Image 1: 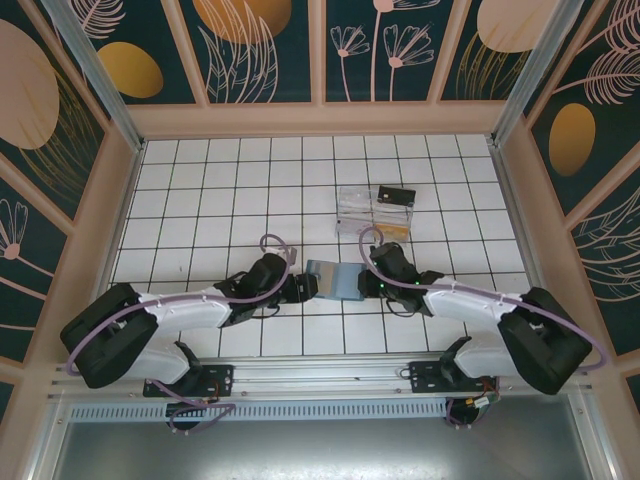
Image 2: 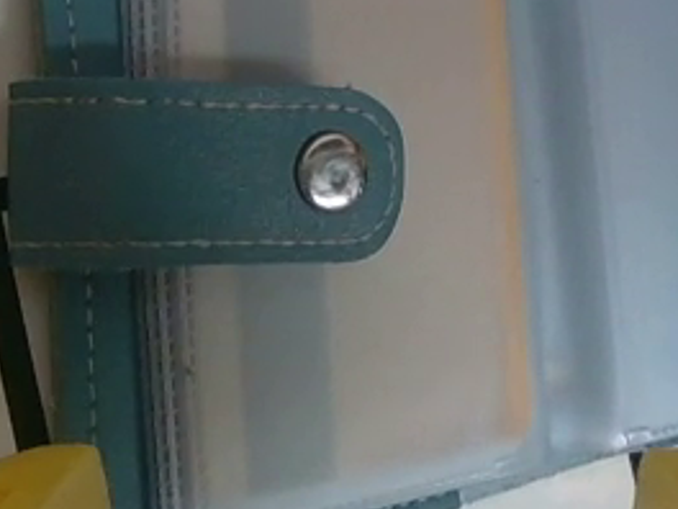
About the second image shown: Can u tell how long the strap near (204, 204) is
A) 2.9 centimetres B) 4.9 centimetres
B
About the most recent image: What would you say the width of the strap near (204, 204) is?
2.1 centimetres.
